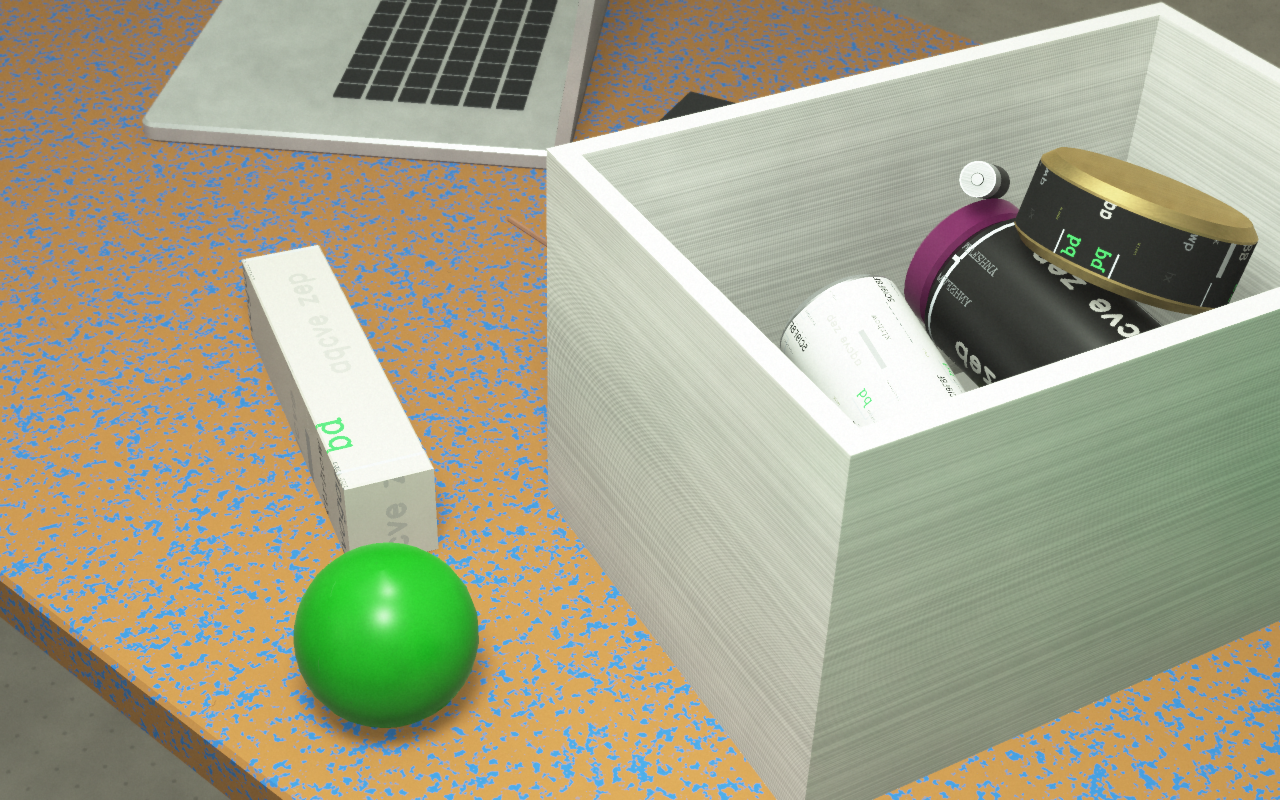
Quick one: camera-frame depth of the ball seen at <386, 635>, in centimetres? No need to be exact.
60
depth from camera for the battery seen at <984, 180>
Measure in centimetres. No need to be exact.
67
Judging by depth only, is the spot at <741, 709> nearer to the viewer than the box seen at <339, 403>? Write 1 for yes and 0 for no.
1
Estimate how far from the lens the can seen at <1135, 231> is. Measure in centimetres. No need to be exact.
61
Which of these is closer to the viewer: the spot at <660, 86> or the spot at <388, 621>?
spot at <388, 621>
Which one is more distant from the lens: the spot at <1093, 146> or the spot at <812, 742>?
spot at <1093, 146>
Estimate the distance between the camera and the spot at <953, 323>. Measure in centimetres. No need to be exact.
68
